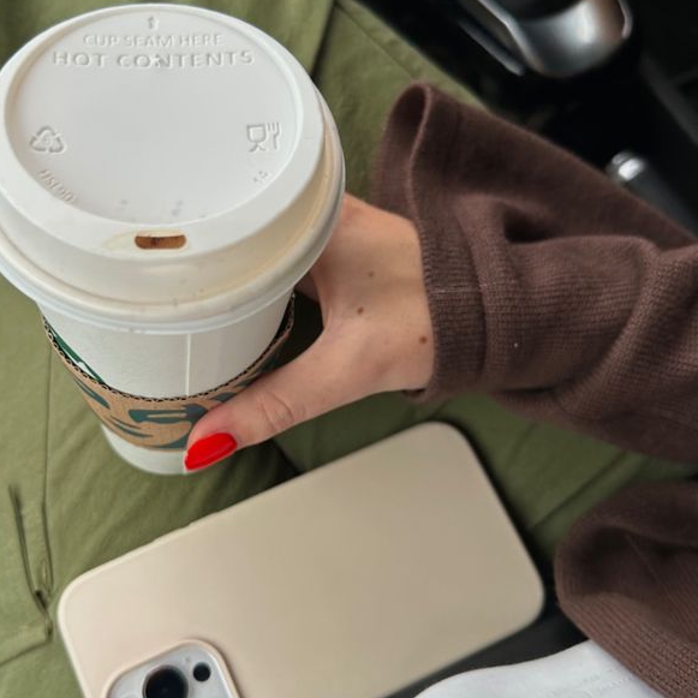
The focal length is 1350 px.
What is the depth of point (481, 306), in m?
0.414
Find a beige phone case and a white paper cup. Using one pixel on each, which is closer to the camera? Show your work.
Beige phone case: at (311, 594), depth ≈ 47.3 cm
White paper cup: at (155, 195), depth ≈ 33.6 cm
Comparison: 33.6 < 47.3
Closer: white paper cup
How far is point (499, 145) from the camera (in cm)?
47.3
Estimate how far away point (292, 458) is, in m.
0.504
